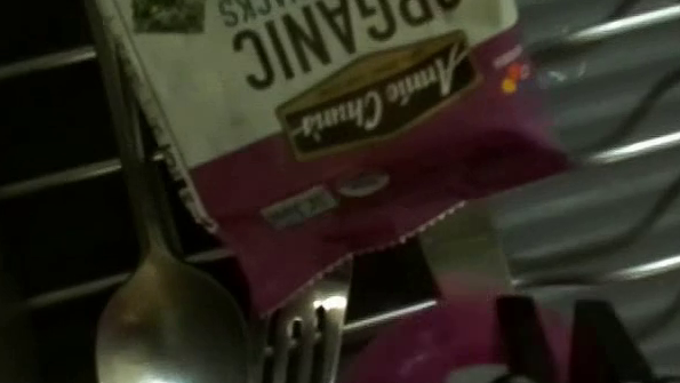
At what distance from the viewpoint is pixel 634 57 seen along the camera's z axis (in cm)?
26.2

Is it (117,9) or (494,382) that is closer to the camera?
(494,382)

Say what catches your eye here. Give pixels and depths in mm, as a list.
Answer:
- snack packet (338, 12): 189 mm
- spoon (172, 377): 226 mm
- fork (301, 360): 227 mm

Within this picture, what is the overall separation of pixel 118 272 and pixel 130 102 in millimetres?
47

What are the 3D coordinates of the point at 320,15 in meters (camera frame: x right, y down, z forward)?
(-0.004, -0.038, 0.189)

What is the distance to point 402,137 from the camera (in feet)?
0.62

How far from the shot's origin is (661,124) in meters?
0.26

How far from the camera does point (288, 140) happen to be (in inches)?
7.41

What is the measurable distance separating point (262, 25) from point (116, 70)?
0.212 ft

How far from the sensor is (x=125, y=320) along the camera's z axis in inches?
9.04

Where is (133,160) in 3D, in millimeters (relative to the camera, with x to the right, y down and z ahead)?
(-56, -8, 236)

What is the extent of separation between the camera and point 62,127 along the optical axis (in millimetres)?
237

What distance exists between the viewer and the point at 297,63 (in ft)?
0.62

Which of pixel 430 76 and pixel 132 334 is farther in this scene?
pixel 132 334

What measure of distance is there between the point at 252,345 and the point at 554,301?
3.89 inches

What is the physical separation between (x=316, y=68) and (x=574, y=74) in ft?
0.35

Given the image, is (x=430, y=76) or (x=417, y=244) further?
(x=417, y=244)

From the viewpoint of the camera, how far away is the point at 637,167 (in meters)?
0.26
